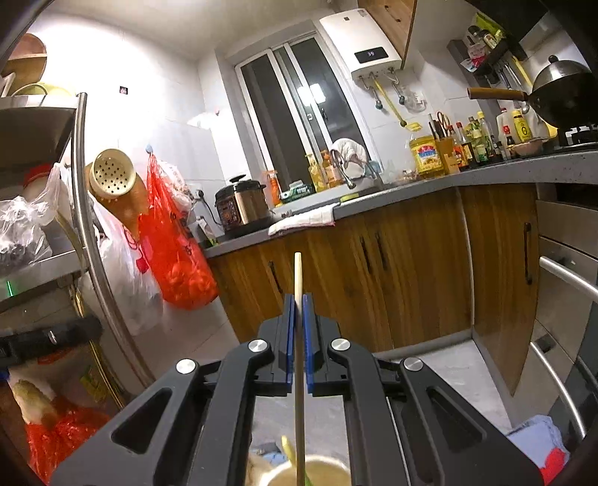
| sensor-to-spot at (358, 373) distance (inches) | 2.5 |
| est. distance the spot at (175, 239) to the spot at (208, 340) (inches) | 20.3 |
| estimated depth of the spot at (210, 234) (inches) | 45.3 |
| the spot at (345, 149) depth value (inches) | 44.2 |
